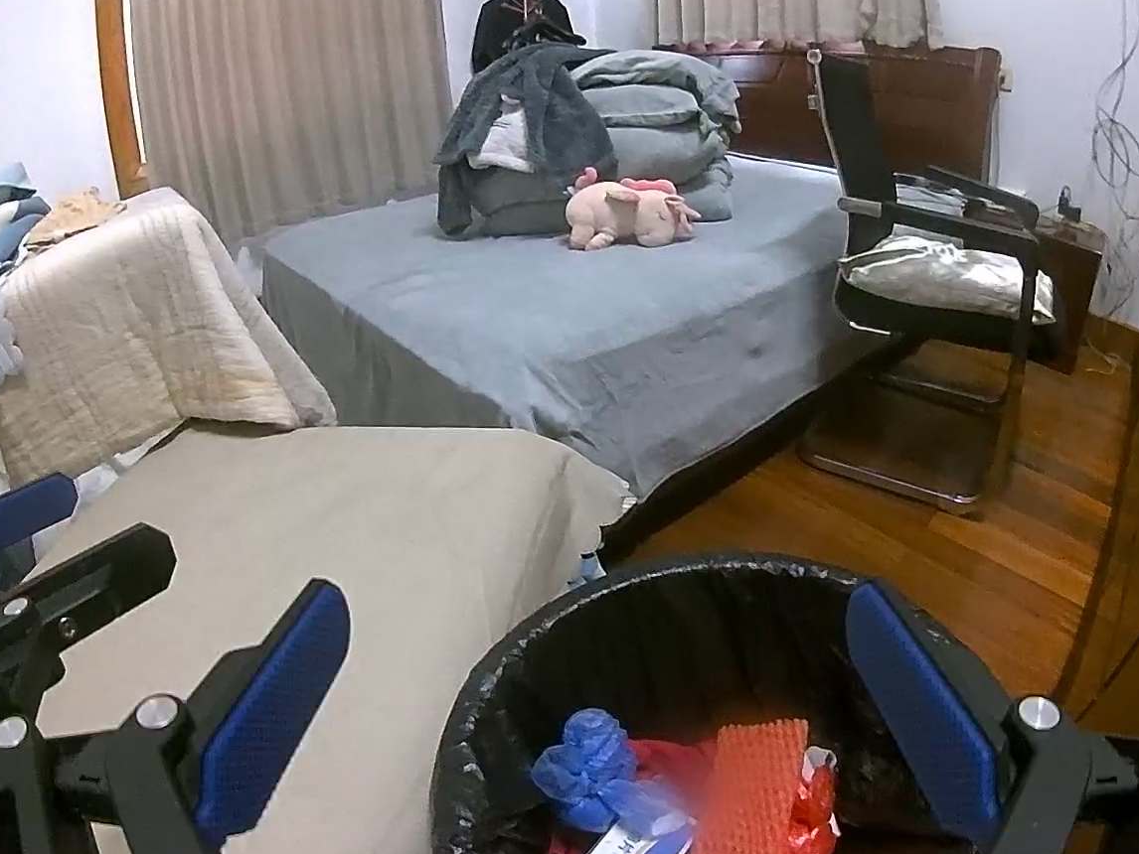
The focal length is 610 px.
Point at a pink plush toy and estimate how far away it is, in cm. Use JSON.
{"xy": [604, 213], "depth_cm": 136.6}
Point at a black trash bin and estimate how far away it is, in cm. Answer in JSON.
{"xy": [682, 647], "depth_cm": 43.1}
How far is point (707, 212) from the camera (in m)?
1.532
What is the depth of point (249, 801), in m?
0.069
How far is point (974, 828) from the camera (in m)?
0.060
